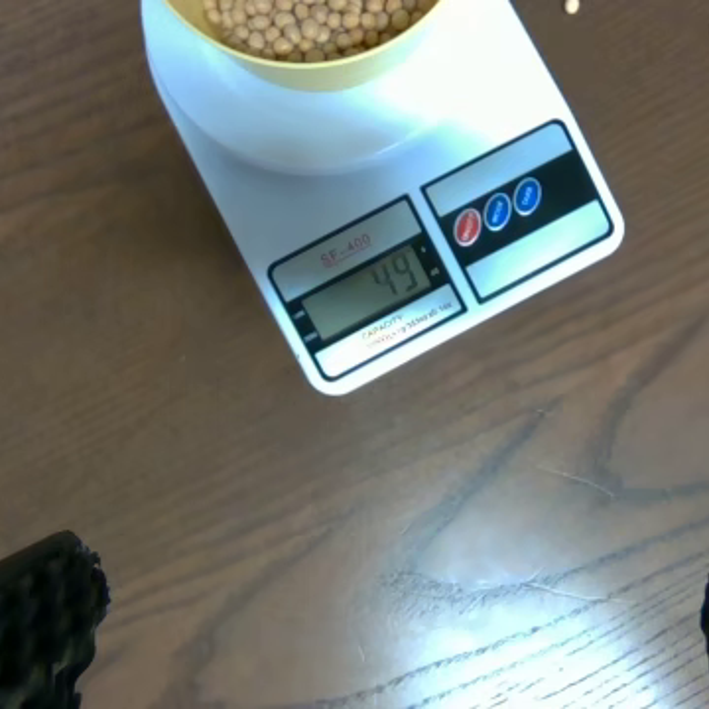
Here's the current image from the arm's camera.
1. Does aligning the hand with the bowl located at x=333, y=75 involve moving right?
no
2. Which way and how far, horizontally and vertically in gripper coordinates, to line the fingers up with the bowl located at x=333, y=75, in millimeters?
The gripper should go 27 mm left and 62 mm up.
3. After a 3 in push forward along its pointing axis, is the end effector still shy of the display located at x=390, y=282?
yes
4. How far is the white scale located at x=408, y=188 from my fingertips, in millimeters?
Close to 202 mm.
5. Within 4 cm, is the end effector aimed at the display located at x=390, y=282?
yes
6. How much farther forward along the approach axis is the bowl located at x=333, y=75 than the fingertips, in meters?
Approximately 0.174 m.
